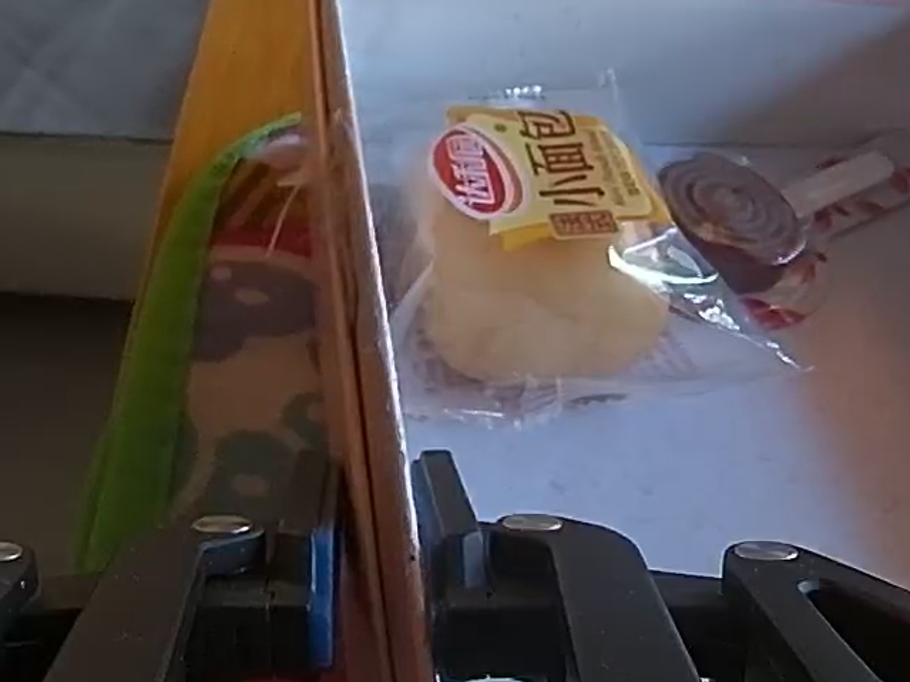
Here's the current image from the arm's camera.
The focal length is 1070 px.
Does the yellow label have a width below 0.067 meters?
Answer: yes
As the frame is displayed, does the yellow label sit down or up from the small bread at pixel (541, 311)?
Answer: up
